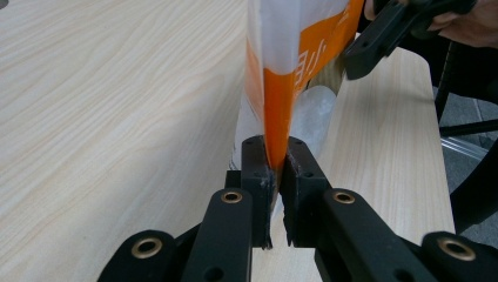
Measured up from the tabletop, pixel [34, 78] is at 0.0 cm.
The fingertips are 8.1 cm off the tabletop.
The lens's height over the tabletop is 17.2 cm.
